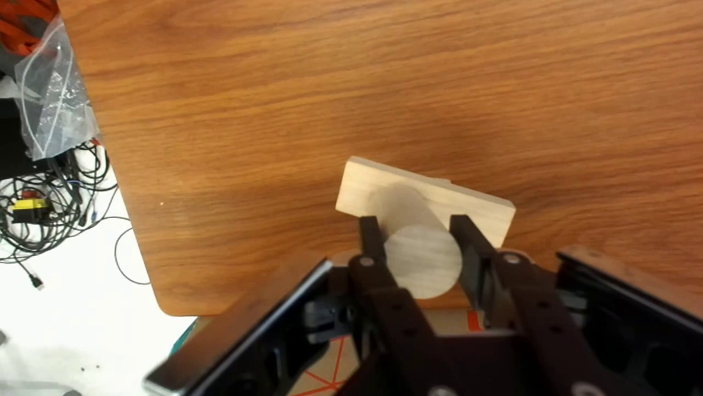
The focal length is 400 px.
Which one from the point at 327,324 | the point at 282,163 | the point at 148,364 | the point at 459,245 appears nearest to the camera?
the point at 327,324

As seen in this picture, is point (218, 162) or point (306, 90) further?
point (218, 162)

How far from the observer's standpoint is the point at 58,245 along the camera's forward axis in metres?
1.240

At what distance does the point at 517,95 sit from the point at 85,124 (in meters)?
0.872

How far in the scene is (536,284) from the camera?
0.115 meters

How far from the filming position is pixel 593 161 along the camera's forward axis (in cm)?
23.1

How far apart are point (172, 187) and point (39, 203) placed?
3.866 feet

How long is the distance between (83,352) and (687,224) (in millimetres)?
1645

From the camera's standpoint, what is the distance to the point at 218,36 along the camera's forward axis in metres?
0.253

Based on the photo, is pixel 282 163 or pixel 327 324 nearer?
pixel 327 324

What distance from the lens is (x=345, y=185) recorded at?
0.720ft

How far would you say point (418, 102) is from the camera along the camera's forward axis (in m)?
0.241

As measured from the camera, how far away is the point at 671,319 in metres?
0.101

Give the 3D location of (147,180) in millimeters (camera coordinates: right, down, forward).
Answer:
(-150, -13, 296)

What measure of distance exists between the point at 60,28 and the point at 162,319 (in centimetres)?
86.8

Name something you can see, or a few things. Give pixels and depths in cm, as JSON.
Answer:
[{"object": "block", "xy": [489, 214], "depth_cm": 20.6}]

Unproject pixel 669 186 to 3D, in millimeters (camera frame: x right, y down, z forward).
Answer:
(179, -7, 227)

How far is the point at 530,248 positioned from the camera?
0.832 ft
